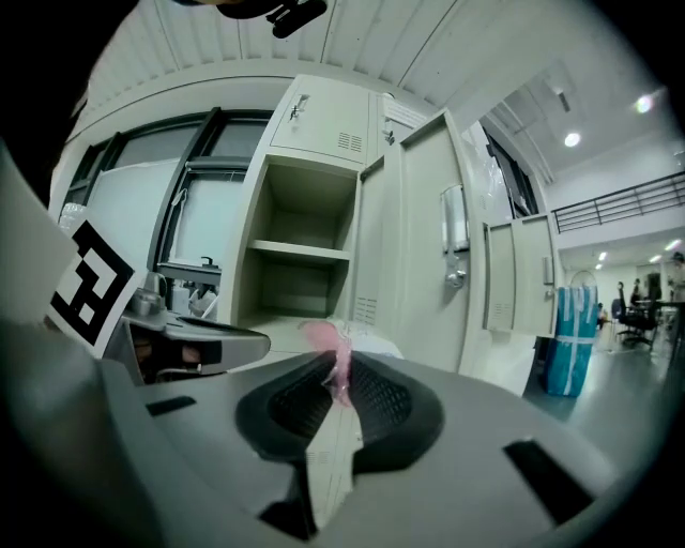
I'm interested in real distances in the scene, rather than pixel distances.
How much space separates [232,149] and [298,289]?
1403 mm

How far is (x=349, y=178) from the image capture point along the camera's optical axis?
40.6 cm

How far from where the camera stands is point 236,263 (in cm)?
29.4

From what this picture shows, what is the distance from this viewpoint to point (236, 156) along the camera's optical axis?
0.922 metres

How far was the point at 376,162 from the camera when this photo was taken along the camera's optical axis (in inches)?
12.81

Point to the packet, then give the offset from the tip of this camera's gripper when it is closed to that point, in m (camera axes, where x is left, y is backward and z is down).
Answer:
[341,365], offset (-0.006, 0.002, 0.014)

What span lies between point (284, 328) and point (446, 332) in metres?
0.359

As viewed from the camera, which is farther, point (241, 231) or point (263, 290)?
point (263, 290)

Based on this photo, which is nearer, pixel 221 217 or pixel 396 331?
pixel 396 331

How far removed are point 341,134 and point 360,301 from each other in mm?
460

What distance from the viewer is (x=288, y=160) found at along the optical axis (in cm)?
34.8

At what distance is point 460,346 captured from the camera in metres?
0.151

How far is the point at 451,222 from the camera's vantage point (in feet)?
0.604

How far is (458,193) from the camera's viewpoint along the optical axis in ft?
0.572

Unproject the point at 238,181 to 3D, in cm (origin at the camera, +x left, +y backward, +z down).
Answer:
(77.8, -98.4, -66.1)

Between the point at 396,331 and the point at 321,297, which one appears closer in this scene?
the point at 396,331

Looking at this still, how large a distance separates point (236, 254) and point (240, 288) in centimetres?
7.7

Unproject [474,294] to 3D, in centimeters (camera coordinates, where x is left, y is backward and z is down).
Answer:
(-14.7, -15.1, 2.7)
